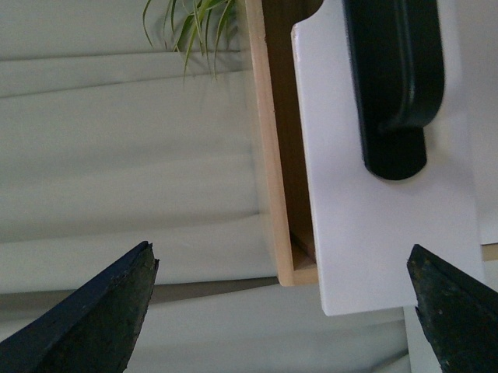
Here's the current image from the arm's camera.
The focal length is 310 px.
> Before grasping the spider plant, what lateral and vertical alignment move is needed in cm? Leave out the unit. Count right and up as positive.
(-7.6, 6.6)
> gripper pushed 30 centimeters where it points... still short of the spider plant? (Y/N)
Y
